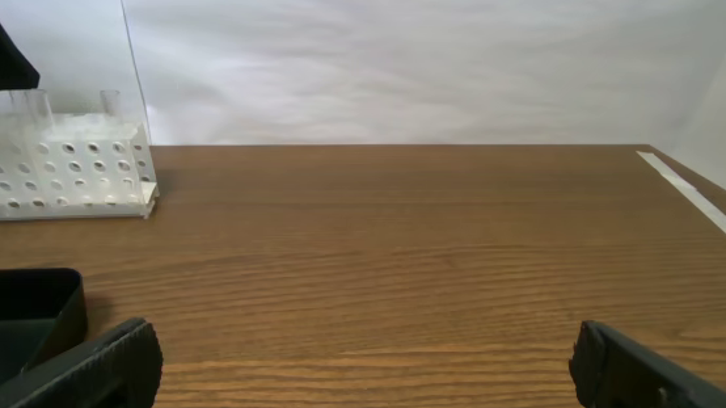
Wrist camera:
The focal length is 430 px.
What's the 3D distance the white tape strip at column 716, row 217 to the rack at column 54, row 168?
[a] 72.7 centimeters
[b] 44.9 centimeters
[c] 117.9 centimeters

a

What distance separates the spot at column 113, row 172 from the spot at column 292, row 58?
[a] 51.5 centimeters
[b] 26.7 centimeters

b

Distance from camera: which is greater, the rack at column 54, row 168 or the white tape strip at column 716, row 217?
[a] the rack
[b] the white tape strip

b

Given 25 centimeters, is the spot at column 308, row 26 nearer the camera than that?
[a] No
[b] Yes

a

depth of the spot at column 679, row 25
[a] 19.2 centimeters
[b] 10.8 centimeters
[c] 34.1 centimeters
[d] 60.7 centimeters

d

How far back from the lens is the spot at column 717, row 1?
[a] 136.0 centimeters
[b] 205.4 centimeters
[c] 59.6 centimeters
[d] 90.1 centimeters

c

